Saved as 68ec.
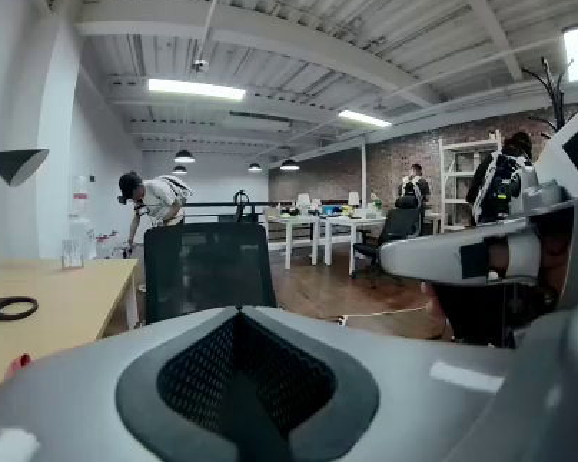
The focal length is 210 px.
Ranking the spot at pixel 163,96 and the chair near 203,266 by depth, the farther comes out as the spot at pixel 163,96.
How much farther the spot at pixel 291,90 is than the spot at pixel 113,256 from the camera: 0.88 metres.
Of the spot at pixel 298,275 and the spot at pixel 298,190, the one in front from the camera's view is the spot at pixel 298,275.
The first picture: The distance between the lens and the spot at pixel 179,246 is 0.74 metres.
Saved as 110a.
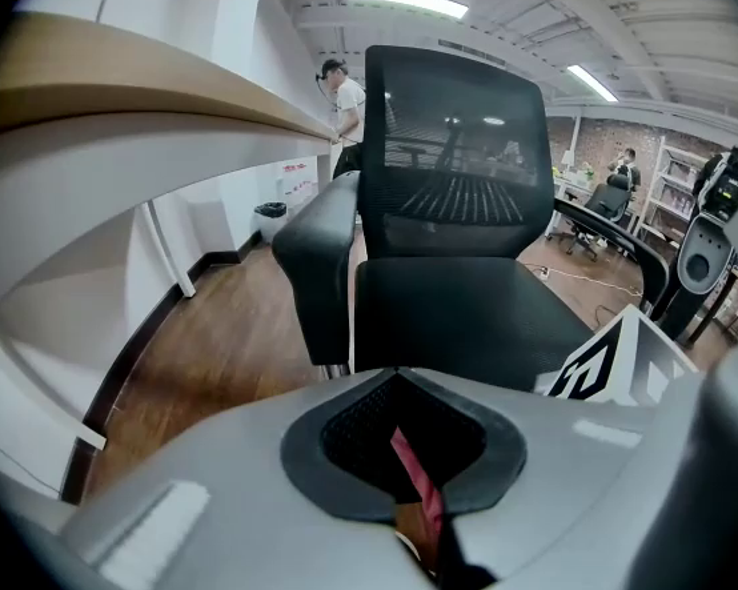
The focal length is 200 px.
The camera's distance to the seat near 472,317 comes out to 0.35 metres.
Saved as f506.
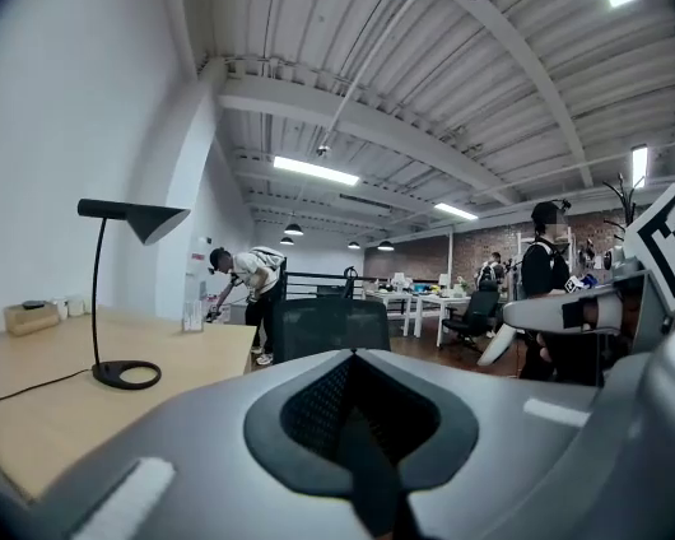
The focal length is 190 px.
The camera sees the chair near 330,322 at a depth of 0.77 metres.
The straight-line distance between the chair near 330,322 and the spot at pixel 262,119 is 2.69 metres.
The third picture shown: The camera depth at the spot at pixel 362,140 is 2.45 metres.
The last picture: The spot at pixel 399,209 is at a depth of 4.77 metres.
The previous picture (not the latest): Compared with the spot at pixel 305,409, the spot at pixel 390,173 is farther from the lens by 0.28 metres.
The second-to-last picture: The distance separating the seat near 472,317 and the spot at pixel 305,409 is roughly 0.35 metres.
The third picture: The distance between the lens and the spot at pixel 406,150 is 2.06 metres.
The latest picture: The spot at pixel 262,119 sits 2.02 metres from the camera.
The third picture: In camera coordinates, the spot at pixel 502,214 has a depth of 3.59 metres.
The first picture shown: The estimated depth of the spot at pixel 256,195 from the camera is 5.40 metres.
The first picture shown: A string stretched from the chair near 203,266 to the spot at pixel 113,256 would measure 2.99 metres.
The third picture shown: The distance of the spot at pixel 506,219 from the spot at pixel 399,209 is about 2.70 metres.
